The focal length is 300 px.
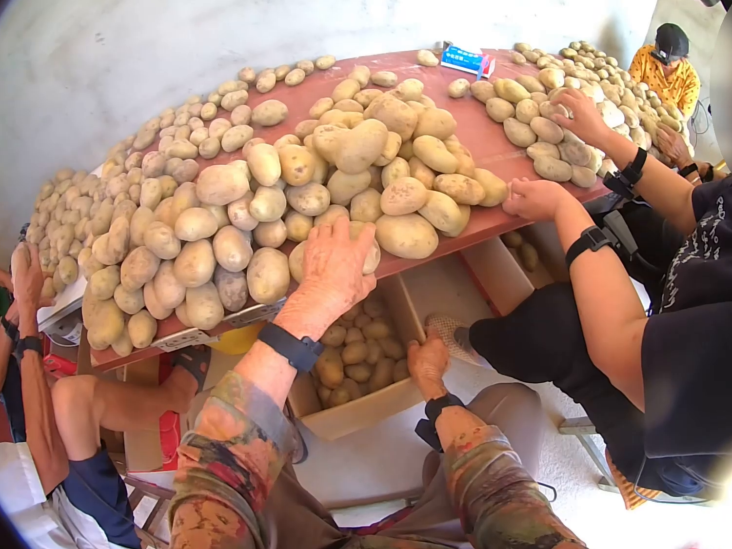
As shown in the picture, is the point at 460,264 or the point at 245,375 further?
the point at 460,264

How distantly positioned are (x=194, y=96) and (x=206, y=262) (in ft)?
2.463

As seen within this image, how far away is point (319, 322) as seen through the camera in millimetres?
316

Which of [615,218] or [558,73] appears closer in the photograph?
[615,218]

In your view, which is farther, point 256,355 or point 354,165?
point 354,165

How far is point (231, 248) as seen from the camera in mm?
345

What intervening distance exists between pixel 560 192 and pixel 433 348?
32.9 cm

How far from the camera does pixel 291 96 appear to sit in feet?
2.317

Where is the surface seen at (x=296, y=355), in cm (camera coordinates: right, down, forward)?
(-7.2, 8.3, 29.6)

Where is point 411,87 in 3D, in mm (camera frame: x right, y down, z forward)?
(89, -389, 533)

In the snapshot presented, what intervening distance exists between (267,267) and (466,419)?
0.338 meters

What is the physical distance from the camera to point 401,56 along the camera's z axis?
0.813m

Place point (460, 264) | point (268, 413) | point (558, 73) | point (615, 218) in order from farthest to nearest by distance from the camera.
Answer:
point (460, 264) > point (558, 73) > point (615, 218) > point (268, 413)

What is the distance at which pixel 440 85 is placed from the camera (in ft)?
2.275

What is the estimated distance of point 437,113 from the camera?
42.4 centimetres

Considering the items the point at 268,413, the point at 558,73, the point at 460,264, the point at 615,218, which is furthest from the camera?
the point at 460,264

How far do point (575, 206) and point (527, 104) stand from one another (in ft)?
1.056

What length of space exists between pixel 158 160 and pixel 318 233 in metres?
0.443

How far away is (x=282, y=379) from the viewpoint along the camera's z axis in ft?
0.921

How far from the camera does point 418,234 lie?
15.78 inches

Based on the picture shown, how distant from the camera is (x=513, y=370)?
466 mm

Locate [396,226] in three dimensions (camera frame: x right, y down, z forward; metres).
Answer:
(0.041, -0.066, 0.406)

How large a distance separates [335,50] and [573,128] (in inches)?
29.37
